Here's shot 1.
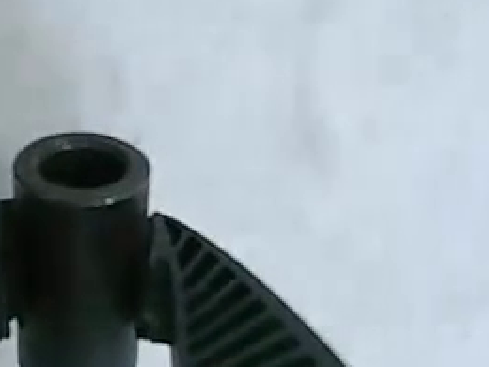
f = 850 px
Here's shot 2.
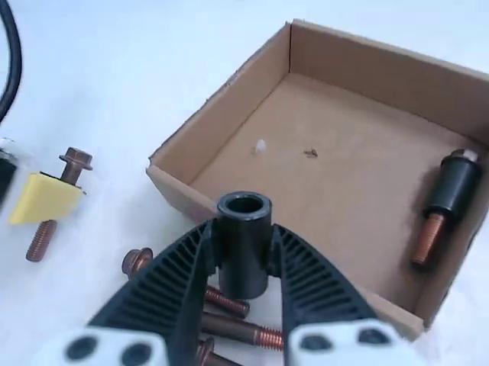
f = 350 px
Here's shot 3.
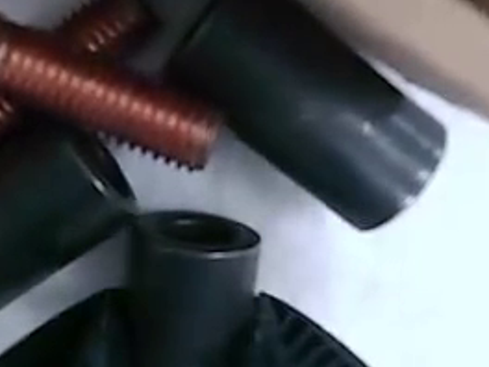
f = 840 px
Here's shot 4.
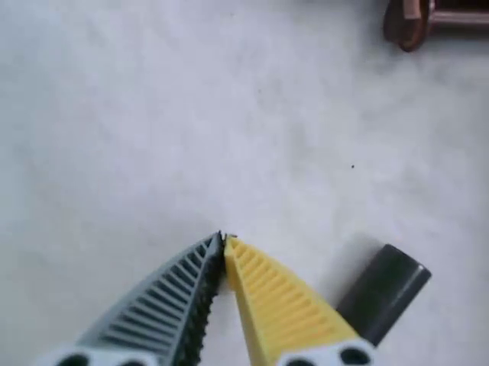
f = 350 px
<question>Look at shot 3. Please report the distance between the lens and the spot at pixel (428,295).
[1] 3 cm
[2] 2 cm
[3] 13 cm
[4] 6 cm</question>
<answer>3</answer>
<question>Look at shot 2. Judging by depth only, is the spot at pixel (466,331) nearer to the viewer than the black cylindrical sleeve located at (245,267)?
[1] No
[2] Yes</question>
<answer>1</answer>
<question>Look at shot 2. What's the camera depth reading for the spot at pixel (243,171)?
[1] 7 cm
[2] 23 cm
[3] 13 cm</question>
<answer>2</answer>
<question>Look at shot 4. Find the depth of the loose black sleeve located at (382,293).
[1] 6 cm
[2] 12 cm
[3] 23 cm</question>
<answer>2</answer>
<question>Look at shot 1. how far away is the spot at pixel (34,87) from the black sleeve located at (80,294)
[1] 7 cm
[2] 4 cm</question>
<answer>2</answer>
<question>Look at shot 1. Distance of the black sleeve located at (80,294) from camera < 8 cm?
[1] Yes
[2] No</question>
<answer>2</answer>
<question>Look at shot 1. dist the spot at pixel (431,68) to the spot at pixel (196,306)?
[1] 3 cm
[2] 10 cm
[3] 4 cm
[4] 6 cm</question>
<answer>4</answer>
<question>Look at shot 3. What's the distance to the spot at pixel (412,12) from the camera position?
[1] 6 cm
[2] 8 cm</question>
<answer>2</answer>
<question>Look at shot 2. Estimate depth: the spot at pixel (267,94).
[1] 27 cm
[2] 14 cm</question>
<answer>1</answer>
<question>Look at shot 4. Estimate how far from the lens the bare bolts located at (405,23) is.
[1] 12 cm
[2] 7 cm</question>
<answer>1</answer>
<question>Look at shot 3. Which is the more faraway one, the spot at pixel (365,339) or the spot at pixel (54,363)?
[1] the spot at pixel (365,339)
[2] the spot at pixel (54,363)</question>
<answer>1</answer>
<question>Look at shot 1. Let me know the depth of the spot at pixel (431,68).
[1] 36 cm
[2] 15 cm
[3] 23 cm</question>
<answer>2</answer>
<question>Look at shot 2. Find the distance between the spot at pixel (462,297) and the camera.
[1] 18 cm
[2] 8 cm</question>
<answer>1</answer>
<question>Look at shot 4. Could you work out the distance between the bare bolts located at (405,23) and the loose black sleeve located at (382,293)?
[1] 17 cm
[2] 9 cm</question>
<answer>2</answer>
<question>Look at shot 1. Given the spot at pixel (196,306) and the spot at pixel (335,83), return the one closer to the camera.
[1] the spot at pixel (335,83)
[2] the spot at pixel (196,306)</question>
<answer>2</answer>
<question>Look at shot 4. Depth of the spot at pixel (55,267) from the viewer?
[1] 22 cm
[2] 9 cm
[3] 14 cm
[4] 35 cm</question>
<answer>3</answer>
